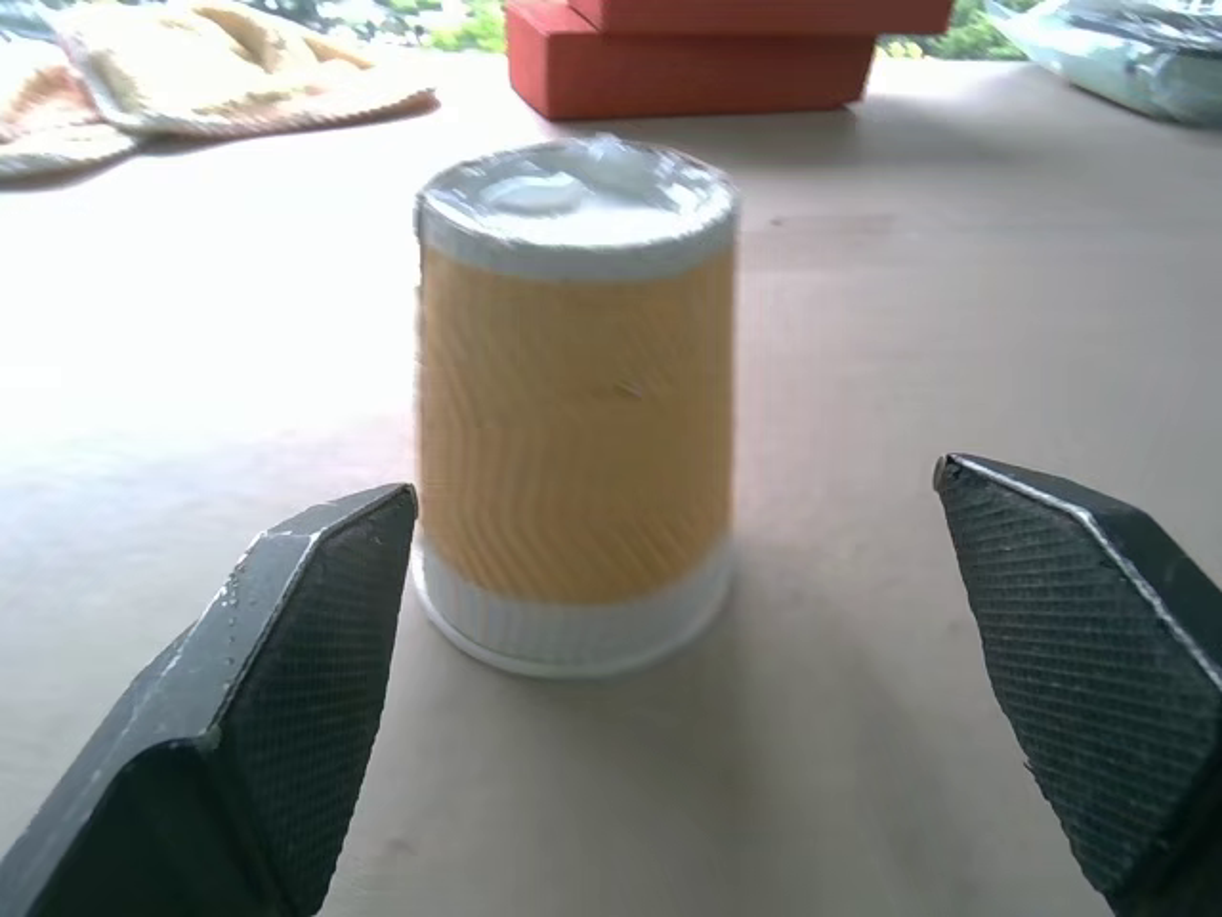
Planning a pinch grasp on the cup: how wide is it, in cm? Roughly is fine. -> 6 cm
What is the longest measurement of the cup, in cm? Roughly is fine. -> 11 cm
